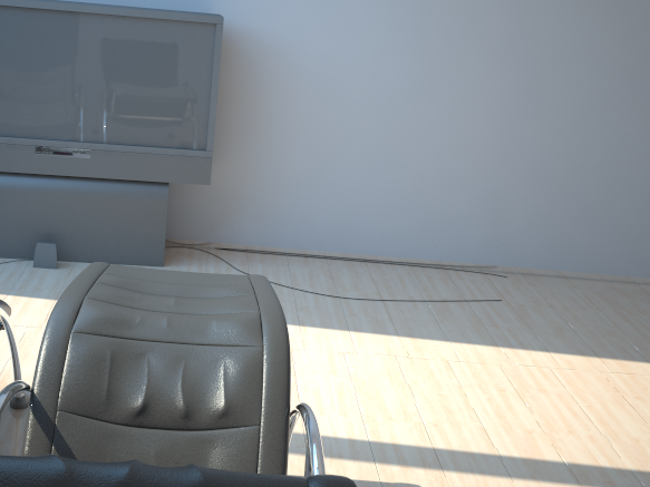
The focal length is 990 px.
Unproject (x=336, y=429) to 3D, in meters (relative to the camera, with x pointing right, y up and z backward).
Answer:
(0.04, -0.73, -3.92)

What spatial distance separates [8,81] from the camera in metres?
5.32

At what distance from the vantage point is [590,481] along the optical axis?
148 inches

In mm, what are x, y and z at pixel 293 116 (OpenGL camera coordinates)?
(-191, 772, -6010)

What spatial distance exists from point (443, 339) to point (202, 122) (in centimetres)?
181

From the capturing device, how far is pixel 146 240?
564 cm

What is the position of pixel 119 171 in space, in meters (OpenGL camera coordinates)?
(-1.17, 0.41, -5.55)

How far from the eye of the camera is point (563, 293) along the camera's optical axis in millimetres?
6097

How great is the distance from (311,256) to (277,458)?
364 cm

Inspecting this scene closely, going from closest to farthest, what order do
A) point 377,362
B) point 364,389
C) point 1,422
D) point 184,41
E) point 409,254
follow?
point 1,422, point 364,389, point 377,362, point 184,41, point 409,254

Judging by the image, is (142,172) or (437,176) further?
(437,176)

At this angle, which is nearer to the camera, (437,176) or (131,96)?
(131,96)

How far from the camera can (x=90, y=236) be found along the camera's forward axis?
5583 millimetres

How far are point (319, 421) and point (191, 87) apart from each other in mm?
2328

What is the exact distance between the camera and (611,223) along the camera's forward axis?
20.9 ft

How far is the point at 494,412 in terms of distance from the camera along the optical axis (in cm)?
426

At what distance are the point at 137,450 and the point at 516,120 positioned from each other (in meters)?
4.12

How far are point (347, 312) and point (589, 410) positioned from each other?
1406mm

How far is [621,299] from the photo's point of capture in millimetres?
6121

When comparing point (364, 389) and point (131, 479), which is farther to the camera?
point (364, 389)

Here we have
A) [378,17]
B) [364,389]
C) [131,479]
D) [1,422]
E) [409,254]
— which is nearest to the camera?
[131,479]

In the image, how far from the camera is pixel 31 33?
527 centimetres

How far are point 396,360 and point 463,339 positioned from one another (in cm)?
54
